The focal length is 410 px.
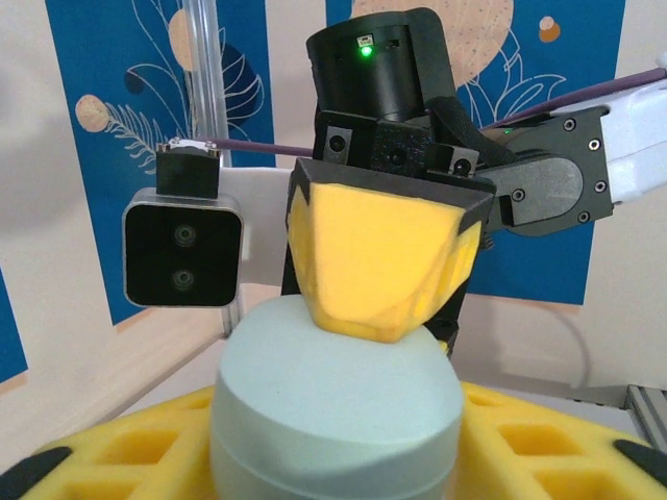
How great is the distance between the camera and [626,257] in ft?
1.95

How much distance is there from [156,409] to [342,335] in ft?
0.12

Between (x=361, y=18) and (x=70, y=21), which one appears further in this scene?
(x=70, y=21)

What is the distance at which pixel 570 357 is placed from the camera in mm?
659

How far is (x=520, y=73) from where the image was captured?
1.923ft

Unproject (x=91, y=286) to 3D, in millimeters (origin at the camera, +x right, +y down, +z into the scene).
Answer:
(-347, 54, 580)

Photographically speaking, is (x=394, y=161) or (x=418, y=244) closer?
(x=418, y=244)

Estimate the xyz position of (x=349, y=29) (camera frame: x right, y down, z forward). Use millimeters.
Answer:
(7, -105, 194)

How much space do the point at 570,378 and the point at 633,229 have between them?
259 mm

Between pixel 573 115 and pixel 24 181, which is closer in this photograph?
pixel 573 115

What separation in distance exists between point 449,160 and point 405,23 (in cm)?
9.7

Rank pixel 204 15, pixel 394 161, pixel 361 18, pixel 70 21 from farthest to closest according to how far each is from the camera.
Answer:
pixel 204 15
pixel 70 21
pixel 361 18
pixel 394 161

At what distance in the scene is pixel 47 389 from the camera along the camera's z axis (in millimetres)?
530

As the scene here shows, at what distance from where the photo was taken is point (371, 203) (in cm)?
8.7

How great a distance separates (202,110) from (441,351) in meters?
0.78

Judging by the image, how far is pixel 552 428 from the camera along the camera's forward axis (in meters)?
0.07

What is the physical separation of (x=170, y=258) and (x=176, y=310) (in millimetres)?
645

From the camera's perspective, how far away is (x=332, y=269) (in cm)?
7.9

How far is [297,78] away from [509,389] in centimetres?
65.4

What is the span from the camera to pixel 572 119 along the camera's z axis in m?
0.20

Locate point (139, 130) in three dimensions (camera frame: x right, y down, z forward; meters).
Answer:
(-0.307, -0.187, 0.640)

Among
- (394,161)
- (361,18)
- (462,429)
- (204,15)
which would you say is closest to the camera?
(462,429)

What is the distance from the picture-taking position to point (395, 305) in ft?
0.25
